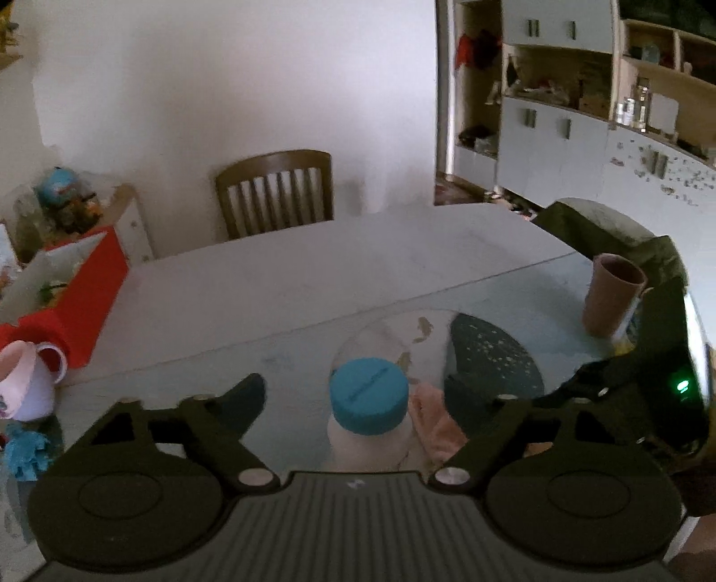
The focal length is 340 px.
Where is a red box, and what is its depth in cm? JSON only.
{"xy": [73, 324], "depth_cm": 34.0}
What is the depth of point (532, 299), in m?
0.46
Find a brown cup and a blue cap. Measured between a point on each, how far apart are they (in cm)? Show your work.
Brown cup: at (617, 284), depth ≈ 32.6 cm
Blue cap: at (369, 388), depth ≈ 15.8 cm
Offset across the image ≈ 32.7 cm
Depth offset = 32.6 - 15.8 = 16.8 cm
Straight-line distance = sqrt(offset across the image^2 + depth offset^2) = sqrt(32.7^2 + 16.8^2) = 36.8 cm
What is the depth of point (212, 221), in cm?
119.2
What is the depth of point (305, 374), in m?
0.36
